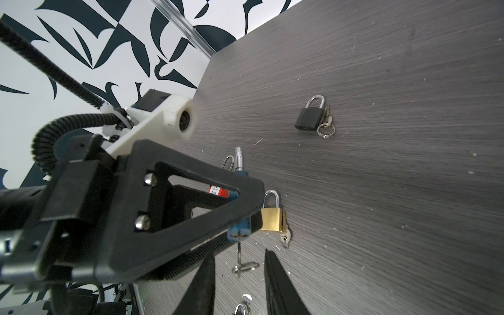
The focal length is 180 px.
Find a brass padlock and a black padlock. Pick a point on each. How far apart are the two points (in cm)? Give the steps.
Brass padlock: pixel (273, 214), depth ≈ 22.8 cm
Black padlock: pixel (310, 117), depth ≈ 24.6 cm
Difference in the image plane ≈ 13.4 cm
Depth difference = 24.6 - 22.8 = 1.8 cm
Straight-line distance = sqrt(difference in the image plane^2 + depth difference^2) = sqrt(13.4^2 + 1.8^2) = 13.5 cm
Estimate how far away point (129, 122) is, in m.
0.161
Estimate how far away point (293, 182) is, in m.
0.238
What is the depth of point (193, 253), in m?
0.127
